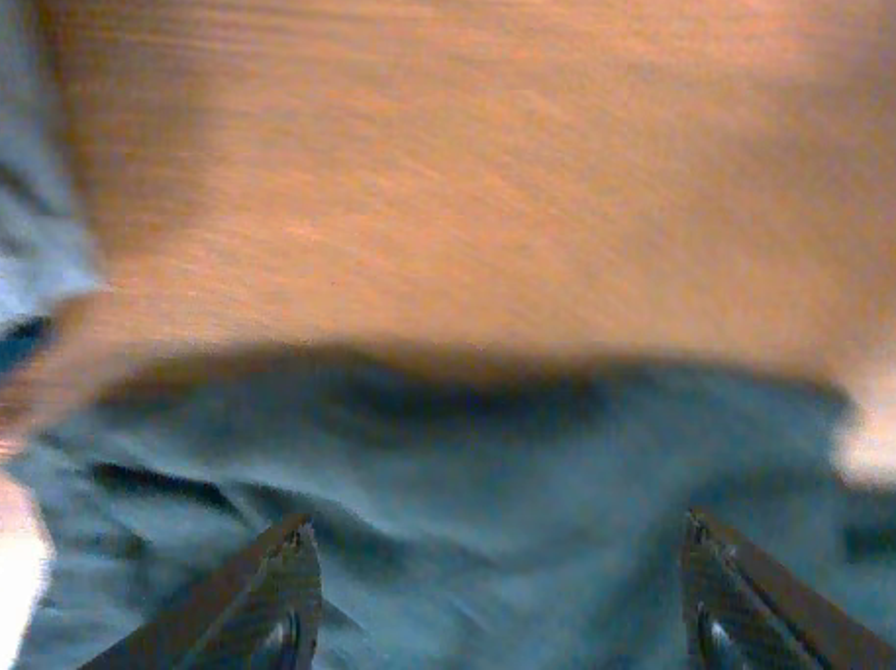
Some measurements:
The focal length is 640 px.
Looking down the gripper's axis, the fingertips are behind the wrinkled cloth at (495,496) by 14.4 cm.
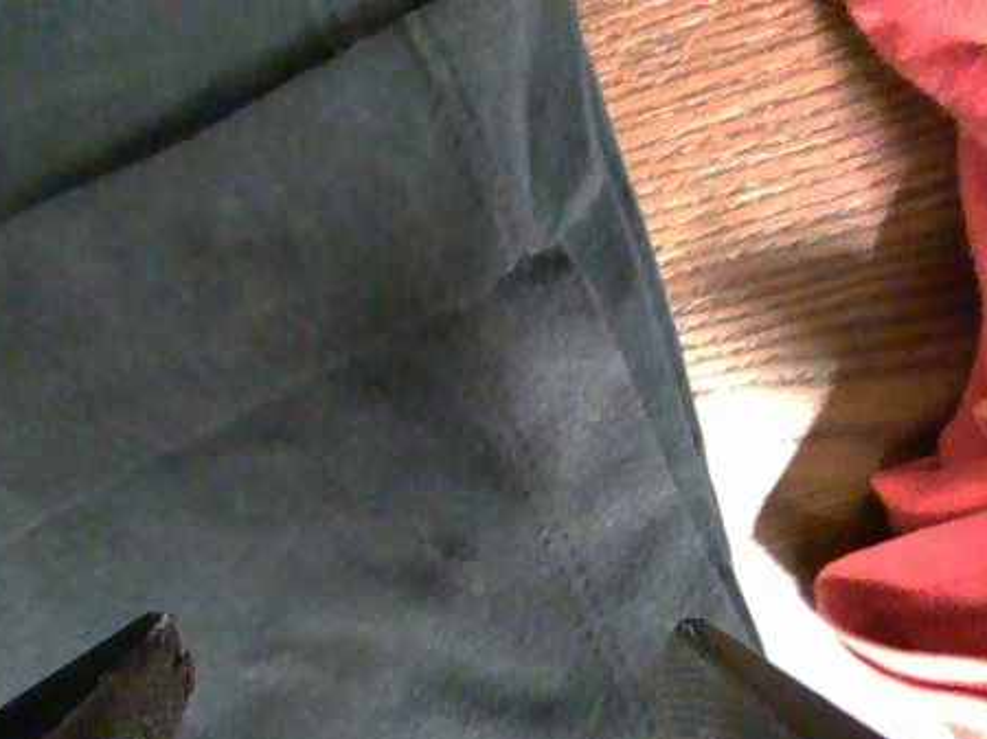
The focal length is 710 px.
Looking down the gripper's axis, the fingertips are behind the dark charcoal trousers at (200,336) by 4.8 cm.
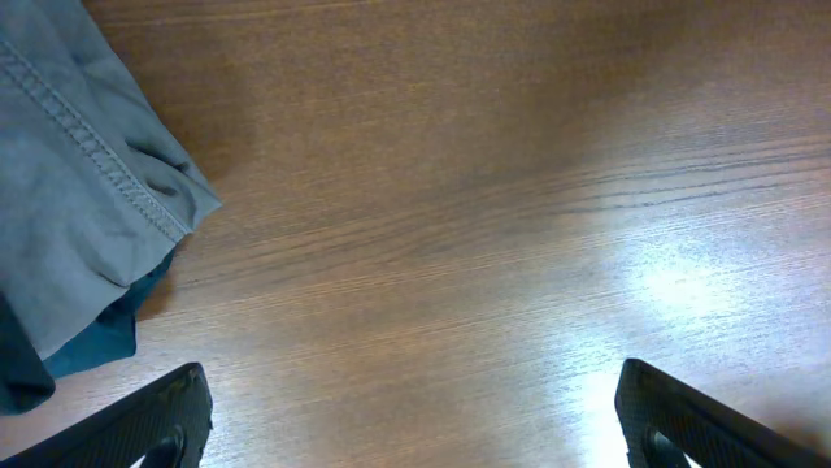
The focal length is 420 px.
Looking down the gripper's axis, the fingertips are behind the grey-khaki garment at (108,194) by 12.0 cm.
